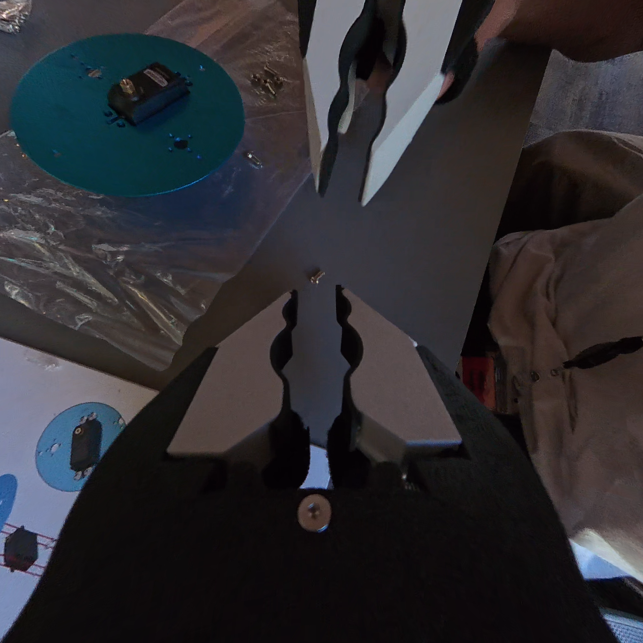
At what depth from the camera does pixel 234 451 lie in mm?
64

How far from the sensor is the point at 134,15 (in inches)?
8.80

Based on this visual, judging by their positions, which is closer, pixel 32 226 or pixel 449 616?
pixel 449 616

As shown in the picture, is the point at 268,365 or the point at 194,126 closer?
the point at 268,365

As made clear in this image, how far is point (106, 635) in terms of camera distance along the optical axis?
3.8cm

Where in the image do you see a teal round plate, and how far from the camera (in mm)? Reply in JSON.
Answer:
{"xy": [59, 128], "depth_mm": 150}

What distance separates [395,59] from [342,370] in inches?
6.92

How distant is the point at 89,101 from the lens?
15.8 centimetres

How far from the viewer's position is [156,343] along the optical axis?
15.7cm

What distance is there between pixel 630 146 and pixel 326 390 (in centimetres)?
51.6

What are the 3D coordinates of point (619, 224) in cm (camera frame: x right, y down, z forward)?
(27.6, -8.9, 25.9)

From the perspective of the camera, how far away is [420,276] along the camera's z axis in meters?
0.19

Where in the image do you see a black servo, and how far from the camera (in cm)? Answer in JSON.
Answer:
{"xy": [149, 92], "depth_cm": 15.5}

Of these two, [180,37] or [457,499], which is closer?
[457,499]

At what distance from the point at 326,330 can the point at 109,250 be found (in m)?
0.14

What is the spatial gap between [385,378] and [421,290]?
122 mm

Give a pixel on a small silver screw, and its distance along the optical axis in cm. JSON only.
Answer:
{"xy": [316, 276], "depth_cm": 18.0}

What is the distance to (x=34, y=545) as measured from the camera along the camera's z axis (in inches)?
4.97

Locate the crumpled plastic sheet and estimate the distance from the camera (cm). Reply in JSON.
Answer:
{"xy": [77, 237], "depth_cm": 16.8}

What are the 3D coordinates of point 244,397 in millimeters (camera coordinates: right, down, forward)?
(-21, 21, 77)

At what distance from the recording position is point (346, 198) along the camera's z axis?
0.658 feet
